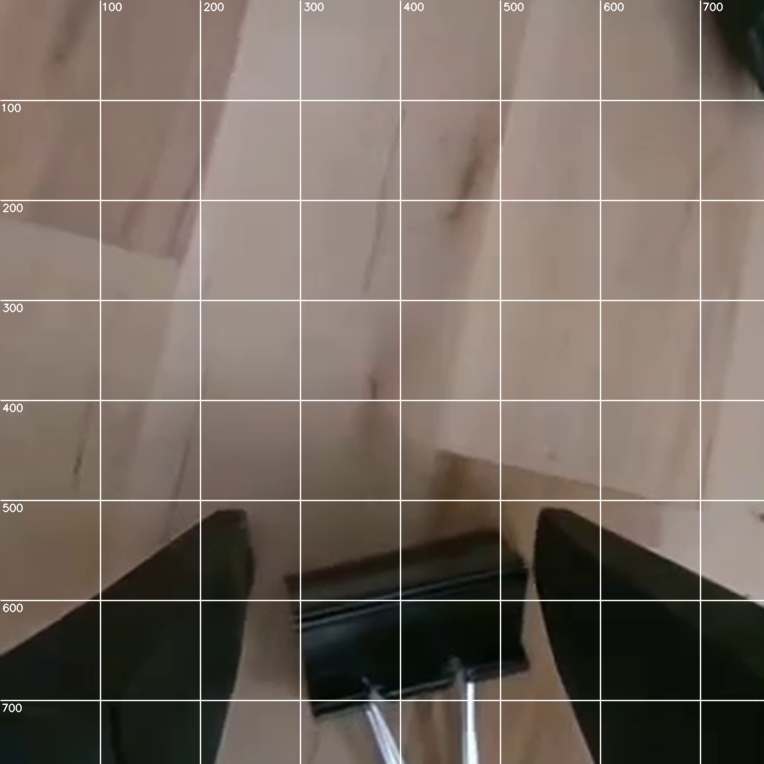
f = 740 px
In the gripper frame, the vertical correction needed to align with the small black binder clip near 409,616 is 0.7 centimeters down.
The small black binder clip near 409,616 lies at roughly 10.3 centimeters from the camera.
